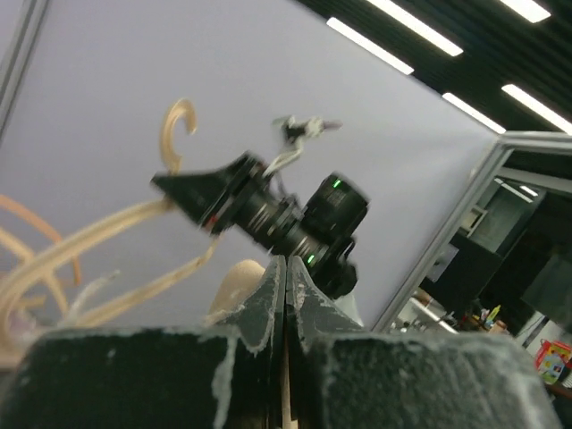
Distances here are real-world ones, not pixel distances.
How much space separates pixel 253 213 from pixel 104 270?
2.189ft

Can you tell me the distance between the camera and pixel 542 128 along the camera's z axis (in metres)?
3.09

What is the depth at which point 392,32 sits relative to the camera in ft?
8.53

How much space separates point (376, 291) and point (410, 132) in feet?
1.36

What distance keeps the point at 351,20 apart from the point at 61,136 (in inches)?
94.81

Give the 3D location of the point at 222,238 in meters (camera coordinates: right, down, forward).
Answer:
(-0.169, 0.060, 0.860)

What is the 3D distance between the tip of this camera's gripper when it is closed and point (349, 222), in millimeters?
259

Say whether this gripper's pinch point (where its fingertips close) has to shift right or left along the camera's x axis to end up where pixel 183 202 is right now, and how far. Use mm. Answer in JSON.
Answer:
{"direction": "left", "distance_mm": 119}

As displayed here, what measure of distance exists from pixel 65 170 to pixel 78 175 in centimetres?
3.0

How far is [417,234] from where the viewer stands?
0.89 m

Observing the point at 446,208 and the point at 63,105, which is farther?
the point at 446,208

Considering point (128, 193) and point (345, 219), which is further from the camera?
point (128, 193)

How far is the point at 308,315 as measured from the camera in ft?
0.27

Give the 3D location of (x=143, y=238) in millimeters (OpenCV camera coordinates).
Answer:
(-363, 60, 852)

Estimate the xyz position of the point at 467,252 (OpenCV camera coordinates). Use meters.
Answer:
(0.499, 0.109, 0.981)

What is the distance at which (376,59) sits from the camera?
0.77 meters

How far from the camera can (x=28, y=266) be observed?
0.774 feet

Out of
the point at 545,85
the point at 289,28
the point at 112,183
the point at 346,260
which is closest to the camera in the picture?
the point at 346,260

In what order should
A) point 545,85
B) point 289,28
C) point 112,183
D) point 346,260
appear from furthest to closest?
point 545,85 > point 112,183 > point 289,28 > point 346,260

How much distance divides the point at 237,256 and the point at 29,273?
64.2 centimetres

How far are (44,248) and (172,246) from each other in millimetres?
315

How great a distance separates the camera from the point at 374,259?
0.90 metres

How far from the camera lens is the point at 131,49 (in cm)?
74.2

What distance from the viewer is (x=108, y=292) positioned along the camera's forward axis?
0.89m

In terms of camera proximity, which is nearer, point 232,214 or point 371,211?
point 232,214

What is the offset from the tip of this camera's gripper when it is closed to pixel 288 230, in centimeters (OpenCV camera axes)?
(-0.1, -0.1, 23.7)

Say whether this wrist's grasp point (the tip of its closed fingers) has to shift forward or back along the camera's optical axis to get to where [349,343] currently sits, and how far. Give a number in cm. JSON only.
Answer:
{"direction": "back", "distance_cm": 11.6}
